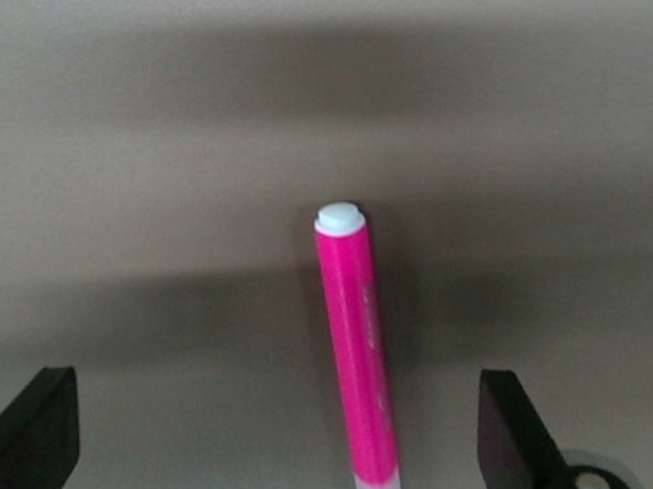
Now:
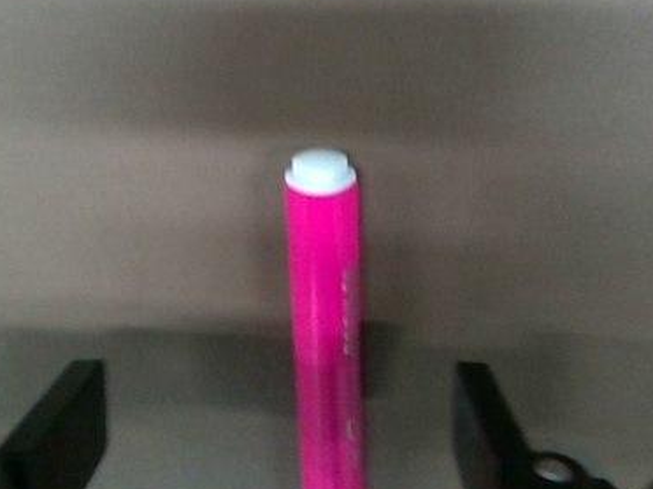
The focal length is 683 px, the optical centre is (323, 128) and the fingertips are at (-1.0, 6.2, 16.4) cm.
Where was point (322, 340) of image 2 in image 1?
[353, 340]
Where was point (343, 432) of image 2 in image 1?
[376, 406]
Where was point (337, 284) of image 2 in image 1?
[360, 296]
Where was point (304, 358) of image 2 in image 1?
[342, 360]
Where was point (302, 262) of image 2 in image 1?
[333, 284]
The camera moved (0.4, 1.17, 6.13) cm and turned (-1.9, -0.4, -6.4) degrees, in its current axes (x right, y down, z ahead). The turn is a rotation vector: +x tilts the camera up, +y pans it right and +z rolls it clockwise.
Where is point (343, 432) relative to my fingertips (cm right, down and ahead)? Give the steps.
In image 1: (376, 406)
Lens distortion: small
Corrected for the turn = (376, 406) rotated by (1.9, 0.4, 6.4) degrees = (350, 384)
Shift in y = 384 − 432 = -48 px
Pixels from centre = 384 − 128 = 256 px
Depth = (focal length × move down − pixels from centre × move ahead) / shift = (683 × 1.17 − 256 × 6.13) / (-48) = (799.11 − 1569.28) / (-48) = -770.17 / (-48) = 16.0 cm
Right of the camera = (x − centre x) × depth / focal length = (343 − 323) × 16.0 / 683 = 0.5 cm
Down from the camera = (y − centre y) × depth / focal length = (432 − 128) × 16.0 / 683 = 7.1 cm
Offset = (right, down, depth) − fingertips = (0.5, 7.1, 16.0) − (-1.0, 6.2, 16.4) = (1.5, 0.9, -0.4) cm
Is that point where the fingertips would close? yes
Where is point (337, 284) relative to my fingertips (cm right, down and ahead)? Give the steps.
In image 1: (360, 296)
Lens distortion: small, but the parallax is too slight for a reliable depth
Estimated depth ≈ 14.8 cm
Right of the camera = (x − centre x) × depth / focal length = (337 − 323) × 14.8 / 683 = 0.3 cm
Down from the camera = (y − centre y) × depth / focal length = (284 − 128) × 14.8 / 683 = 3.4 cm
Offset = (right, down, depth) − fingertips = (0.3, 3.4, 14.8) − (-1.0, 6.2, 16.4) = (1.3, -2.8, -1.6) cm
Is that point where the fingertips would close? no
